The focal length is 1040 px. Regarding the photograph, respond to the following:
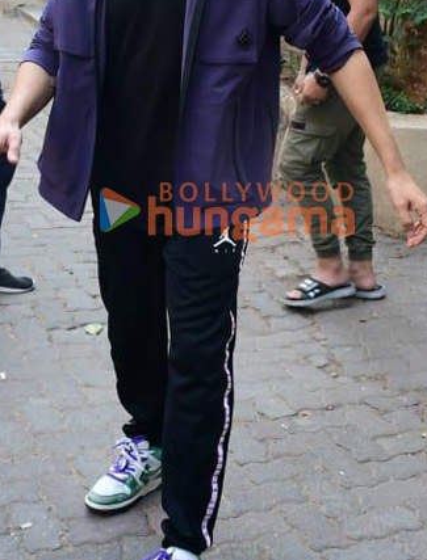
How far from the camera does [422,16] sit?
18.9 ft

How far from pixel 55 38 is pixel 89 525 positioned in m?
1.45

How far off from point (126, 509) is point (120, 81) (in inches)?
52.5

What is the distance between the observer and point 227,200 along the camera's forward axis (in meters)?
2.62

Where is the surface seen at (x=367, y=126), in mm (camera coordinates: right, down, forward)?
(393, -393, 2634)

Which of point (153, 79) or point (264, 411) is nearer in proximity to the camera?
point (153, 79)

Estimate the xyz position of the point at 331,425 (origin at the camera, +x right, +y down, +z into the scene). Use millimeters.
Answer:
(426, 524, 3769)

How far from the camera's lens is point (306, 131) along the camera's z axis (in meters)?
4.61

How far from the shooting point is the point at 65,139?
275 cm

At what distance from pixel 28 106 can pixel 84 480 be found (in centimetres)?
129

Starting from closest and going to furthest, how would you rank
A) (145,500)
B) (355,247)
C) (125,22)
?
(125,22), (145,500), (355,247)

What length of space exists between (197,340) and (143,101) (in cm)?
62

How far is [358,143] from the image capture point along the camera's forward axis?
15.8ft

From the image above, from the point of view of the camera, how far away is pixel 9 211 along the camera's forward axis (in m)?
6.20

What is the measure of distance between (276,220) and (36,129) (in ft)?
10.4

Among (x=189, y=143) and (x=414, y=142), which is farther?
(x=414, y=142)

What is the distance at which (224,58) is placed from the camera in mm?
2527

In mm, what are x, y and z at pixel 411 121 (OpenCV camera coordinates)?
(1083, -868, 5620)

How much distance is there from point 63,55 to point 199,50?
38 centimetres

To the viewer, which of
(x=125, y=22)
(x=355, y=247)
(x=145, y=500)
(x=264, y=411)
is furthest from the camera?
(x=355, y=247)

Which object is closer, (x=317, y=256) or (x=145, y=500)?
(x=145, y=500)

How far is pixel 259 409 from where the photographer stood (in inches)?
153

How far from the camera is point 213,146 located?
2.58 metres
